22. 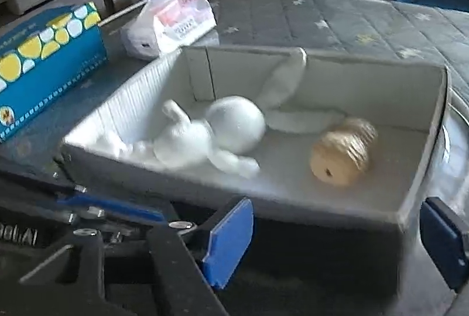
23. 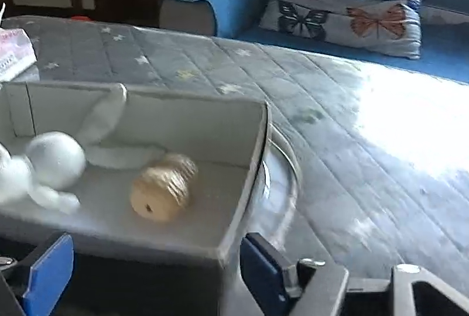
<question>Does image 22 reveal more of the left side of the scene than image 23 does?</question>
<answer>yes</answer>
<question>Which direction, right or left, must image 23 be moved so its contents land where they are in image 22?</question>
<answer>right</answer>
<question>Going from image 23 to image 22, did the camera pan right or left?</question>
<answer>left</answer>
